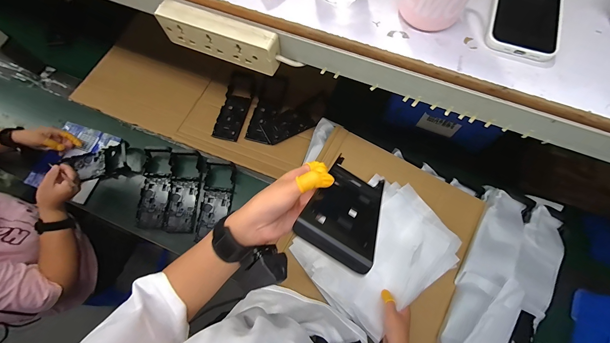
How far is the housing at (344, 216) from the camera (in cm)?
30.6
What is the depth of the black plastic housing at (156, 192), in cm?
72.1
